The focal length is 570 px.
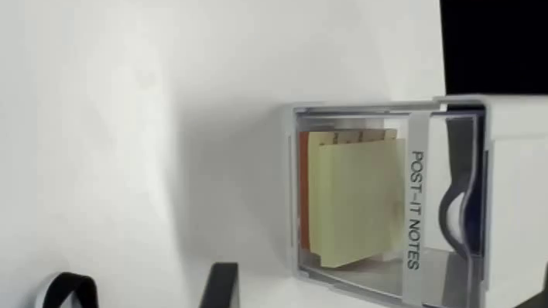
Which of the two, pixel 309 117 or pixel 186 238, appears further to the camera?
pixel 309 117

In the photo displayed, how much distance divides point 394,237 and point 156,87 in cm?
17.8

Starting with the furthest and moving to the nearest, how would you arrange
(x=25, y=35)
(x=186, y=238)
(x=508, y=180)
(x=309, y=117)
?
(x=309, y=117) → (x=186, y=238) → (x=508, y=180) → (x=25, y=35)

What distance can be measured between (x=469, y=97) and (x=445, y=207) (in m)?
0.06

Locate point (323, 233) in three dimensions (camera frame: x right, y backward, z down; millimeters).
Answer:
(30, -345, 49)

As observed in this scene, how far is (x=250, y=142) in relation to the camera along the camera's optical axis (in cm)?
34.1

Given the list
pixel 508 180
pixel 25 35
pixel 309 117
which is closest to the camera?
pixel 25 35

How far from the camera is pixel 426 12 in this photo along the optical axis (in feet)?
1.50

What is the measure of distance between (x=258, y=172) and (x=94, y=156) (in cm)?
10.6

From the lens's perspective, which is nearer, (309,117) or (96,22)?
(96,22)

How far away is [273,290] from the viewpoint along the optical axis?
36.0 cm

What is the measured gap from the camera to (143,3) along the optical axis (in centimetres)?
28.9

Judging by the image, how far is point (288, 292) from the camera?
36.9 centimetres

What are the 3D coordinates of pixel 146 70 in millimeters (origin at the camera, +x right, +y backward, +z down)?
(-64, -292, -41)

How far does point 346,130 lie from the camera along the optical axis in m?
0.34

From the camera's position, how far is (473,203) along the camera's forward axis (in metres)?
0.27

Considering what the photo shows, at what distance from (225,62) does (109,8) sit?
0.07 meters

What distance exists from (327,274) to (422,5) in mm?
235

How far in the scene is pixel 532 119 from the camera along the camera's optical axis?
293 millimetres

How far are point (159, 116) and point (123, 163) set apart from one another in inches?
1.26

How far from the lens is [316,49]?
0.38 m

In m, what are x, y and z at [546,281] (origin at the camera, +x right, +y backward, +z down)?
(0.077, -0.156, 0.036)

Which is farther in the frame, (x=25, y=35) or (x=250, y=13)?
(x=250, y=13)
